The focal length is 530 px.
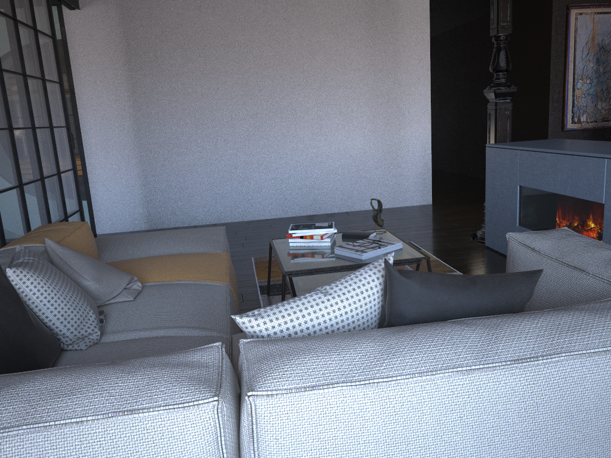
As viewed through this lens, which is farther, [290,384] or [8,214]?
[8,214]

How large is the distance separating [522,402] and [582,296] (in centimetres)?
66

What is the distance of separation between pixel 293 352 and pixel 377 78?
5414mm

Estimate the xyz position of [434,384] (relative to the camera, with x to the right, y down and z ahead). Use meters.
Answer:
(0.26, 0.30, 1.05)

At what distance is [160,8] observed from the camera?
5577 millimetres

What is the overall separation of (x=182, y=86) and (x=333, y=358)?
522 centimetres

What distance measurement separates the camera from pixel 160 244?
136 inches

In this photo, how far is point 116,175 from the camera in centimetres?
585

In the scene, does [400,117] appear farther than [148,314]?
Yes

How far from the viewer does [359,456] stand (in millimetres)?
1025

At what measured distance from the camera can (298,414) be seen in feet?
3.32

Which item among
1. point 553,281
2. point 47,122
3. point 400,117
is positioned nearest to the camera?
point 553,281

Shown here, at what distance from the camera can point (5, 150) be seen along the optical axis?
336cm

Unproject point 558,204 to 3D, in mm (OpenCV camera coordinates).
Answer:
(1605, -179, 3361)

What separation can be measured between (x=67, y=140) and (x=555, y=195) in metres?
3.97

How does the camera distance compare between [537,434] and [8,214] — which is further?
[8,214]

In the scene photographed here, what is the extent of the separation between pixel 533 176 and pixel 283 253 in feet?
6.04

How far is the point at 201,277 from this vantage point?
8.76 feet

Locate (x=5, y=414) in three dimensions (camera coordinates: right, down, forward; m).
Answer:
(-0.56, 0.34, 0.98)

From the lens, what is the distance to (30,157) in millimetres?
3765

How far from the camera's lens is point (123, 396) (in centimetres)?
101

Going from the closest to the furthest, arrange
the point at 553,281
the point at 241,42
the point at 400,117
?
the point at 553,281, the point at 241,42, the point at 400,117

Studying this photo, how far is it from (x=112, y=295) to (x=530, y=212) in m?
2.82
